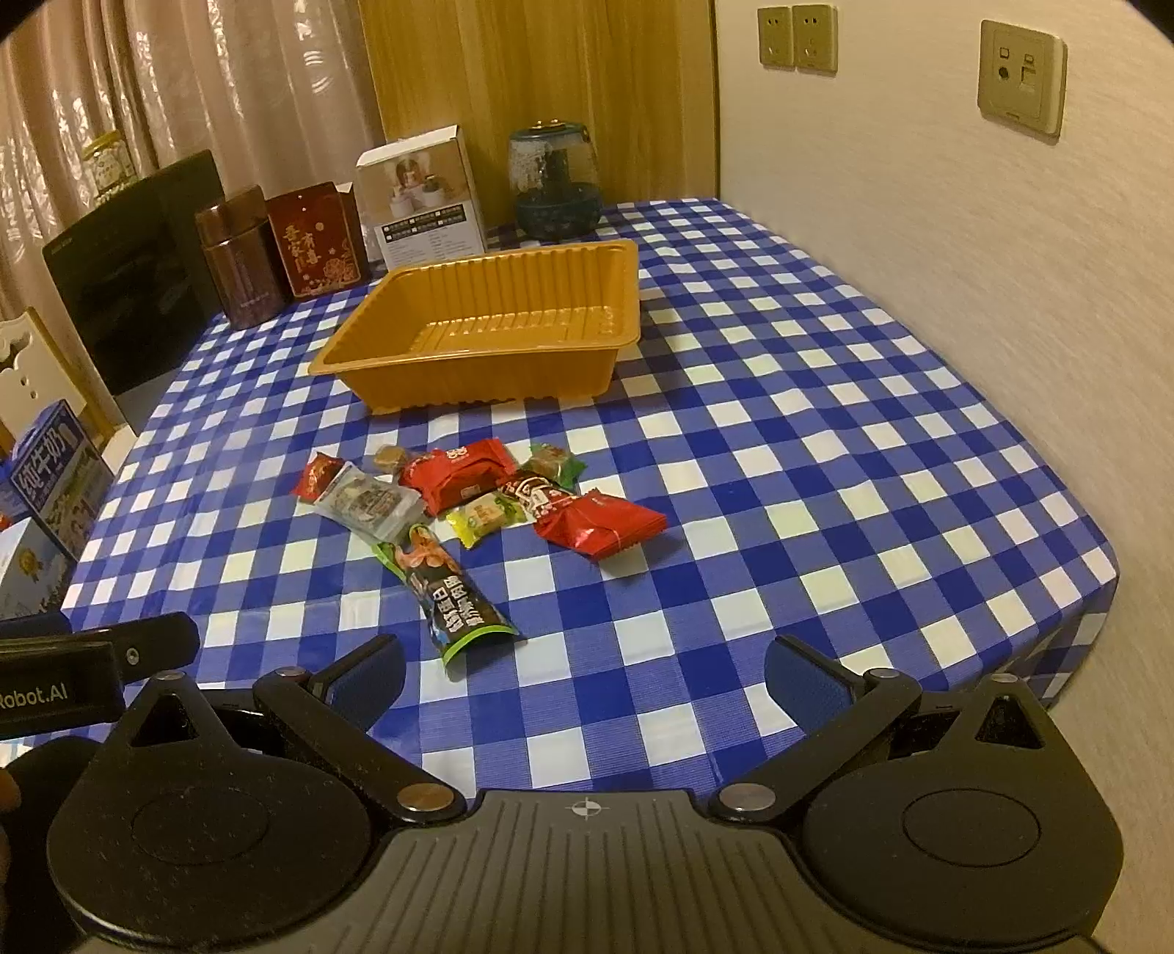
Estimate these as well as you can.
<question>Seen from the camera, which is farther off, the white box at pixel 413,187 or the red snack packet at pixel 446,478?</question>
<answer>the white box</answer>
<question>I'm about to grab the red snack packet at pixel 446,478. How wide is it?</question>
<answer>Around 3.6 centimetres, I'd say.</answer>
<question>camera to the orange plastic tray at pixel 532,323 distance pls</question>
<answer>Its depth is about 53.8 centimetres.</answer>
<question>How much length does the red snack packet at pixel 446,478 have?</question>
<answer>Approximately 6.9 centimetres.</answer>
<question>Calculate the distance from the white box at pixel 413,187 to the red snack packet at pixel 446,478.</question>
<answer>Somewhere around 45.5 centimetres.</answer>
